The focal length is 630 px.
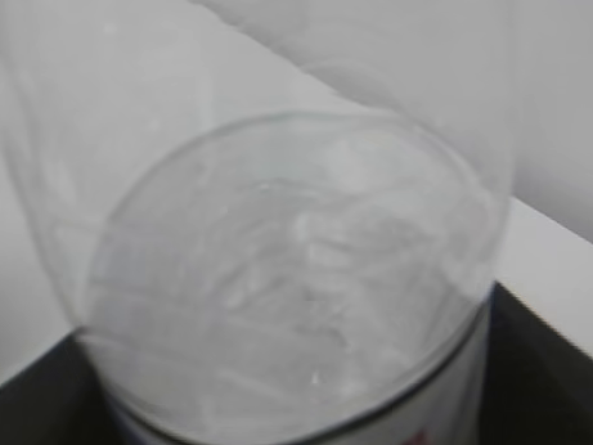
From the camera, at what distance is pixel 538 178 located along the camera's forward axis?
1.152ft

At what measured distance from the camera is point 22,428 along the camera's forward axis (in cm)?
7.3

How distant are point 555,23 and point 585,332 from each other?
0.480 ft

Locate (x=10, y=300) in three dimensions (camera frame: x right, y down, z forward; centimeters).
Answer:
(-11.9, 3.2, 27.2)

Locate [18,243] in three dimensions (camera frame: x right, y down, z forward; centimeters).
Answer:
(-12.5, 0.9, 29.1)

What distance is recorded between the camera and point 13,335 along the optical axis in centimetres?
26.2

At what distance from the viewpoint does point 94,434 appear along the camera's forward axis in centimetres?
8.6

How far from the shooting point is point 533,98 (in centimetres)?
32.6

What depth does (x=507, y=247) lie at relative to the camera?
32.2cm

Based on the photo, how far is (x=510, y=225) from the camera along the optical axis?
33.2 cm

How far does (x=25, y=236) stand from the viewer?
0.964 ft

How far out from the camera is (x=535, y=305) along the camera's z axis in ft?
0.985

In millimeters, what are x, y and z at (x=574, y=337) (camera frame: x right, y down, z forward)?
(126, 52, 291)

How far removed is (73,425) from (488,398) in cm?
6.1

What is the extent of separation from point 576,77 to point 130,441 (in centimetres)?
28.2
